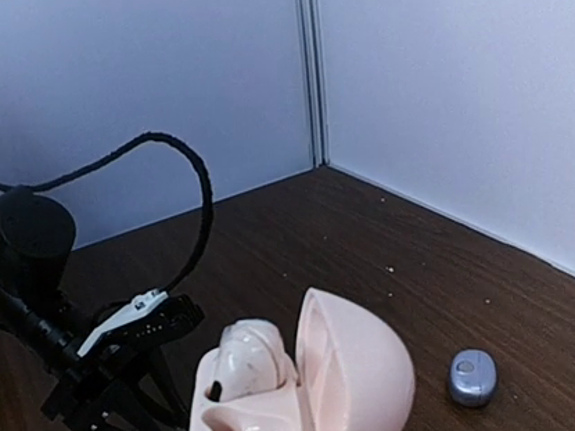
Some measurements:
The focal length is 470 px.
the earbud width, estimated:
0.5 inches.
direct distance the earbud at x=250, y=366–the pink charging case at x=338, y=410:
0.8 inches.
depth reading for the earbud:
3.3 inches.
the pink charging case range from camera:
2.8 inches.
